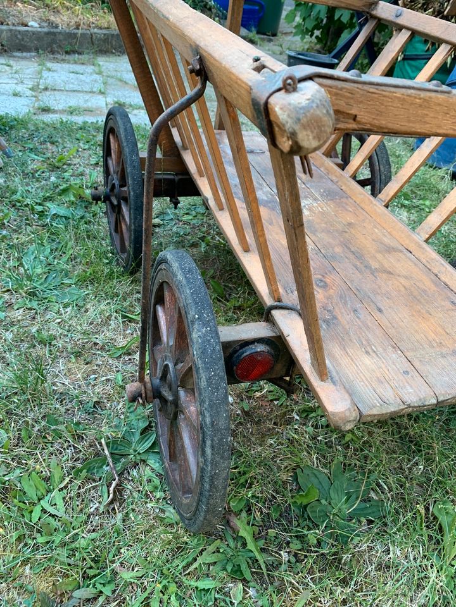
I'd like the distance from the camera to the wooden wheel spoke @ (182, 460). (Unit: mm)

1051

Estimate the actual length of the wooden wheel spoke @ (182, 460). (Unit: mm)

106

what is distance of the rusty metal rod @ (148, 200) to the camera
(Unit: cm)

97.0

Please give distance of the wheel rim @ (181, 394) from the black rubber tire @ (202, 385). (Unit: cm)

13.6

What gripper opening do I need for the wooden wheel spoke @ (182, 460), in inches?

0.9

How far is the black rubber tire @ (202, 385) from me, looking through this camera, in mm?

896

